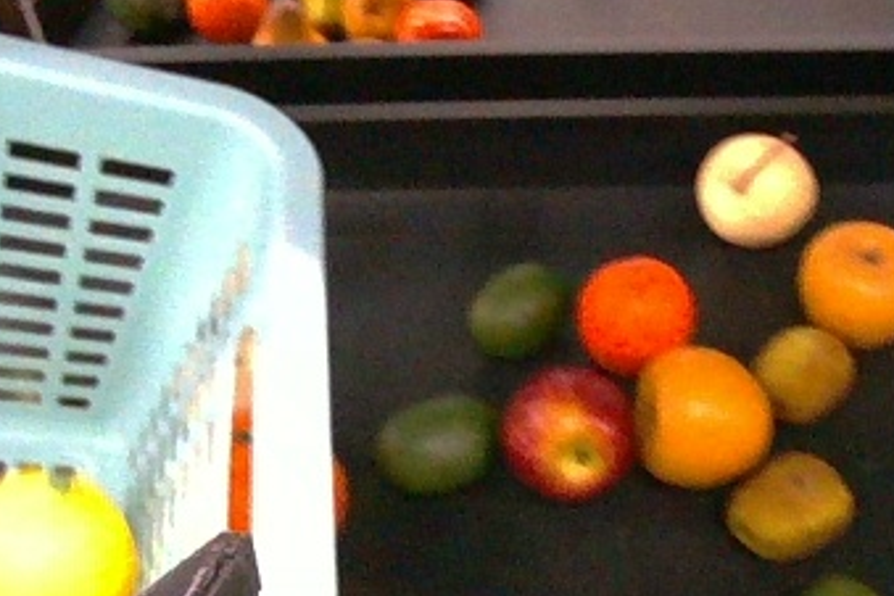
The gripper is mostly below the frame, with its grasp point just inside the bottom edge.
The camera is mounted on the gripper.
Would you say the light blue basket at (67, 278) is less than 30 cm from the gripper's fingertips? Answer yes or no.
no
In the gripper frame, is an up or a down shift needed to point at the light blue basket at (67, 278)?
down
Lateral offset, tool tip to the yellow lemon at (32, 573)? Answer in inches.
left: 8.2 in
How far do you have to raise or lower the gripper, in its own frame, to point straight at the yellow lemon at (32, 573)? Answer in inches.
down: 7.5 in
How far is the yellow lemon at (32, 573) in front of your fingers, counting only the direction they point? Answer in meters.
0.205 m
